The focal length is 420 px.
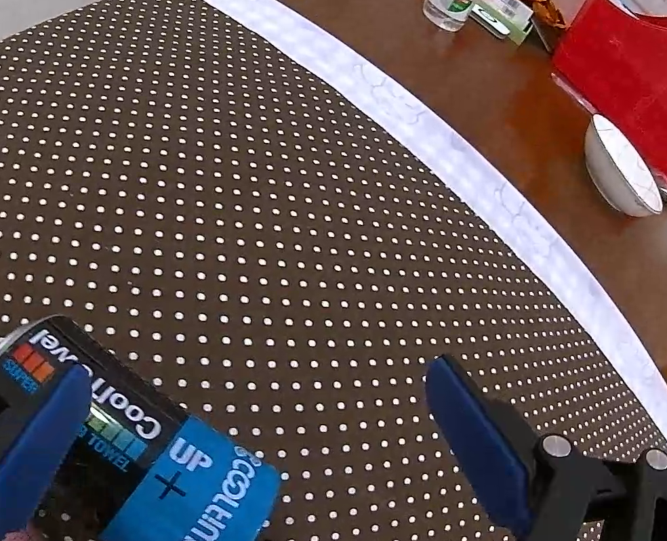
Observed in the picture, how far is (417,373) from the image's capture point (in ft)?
0.806

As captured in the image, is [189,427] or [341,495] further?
[341,495]

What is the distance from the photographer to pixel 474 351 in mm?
271

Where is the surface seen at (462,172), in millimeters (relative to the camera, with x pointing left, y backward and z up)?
(-118, -356, 84)

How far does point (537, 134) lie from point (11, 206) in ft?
1.831

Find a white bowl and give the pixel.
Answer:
(620, 172)

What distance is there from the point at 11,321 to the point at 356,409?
187mm

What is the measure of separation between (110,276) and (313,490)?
0.501 feet

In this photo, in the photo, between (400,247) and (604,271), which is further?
(604,271)

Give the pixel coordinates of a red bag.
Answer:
(636, 76)

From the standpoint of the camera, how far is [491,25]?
624mm

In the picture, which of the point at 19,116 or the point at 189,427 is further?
the point at 19,116

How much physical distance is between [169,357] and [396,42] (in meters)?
0.429

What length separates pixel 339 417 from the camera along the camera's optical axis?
214mm

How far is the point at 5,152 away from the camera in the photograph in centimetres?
19.5

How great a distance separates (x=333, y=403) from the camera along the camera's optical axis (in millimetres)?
216

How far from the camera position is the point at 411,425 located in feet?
0.750

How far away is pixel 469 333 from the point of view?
0.275 meters

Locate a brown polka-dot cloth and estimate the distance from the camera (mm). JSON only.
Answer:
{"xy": [220, 205], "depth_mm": 243}

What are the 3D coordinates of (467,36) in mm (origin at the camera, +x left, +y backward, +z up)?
(-223, -555, 354)
